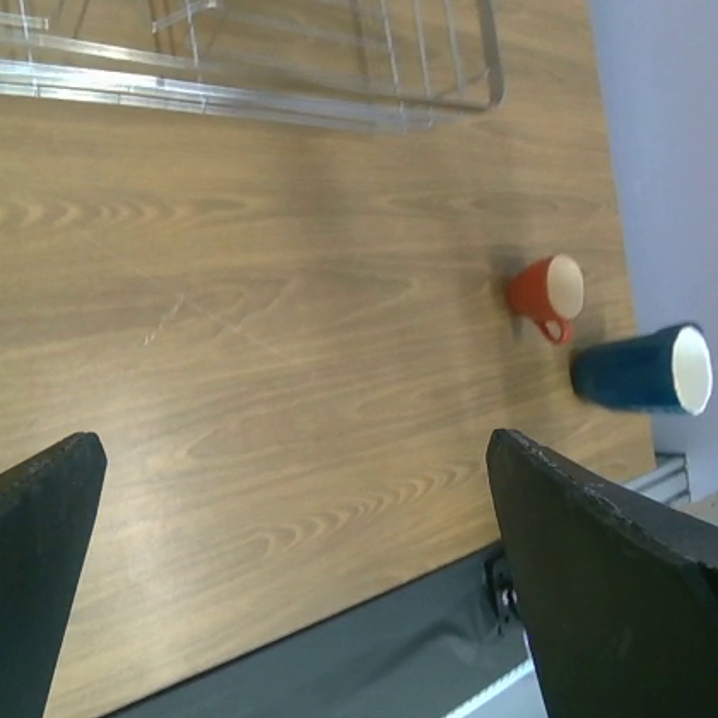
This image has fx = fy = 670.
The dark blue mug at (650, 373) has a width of 73 mm.
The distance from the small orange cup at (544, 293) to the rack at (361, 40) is 278 mm.
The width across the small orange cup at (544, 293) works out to 65 mm.
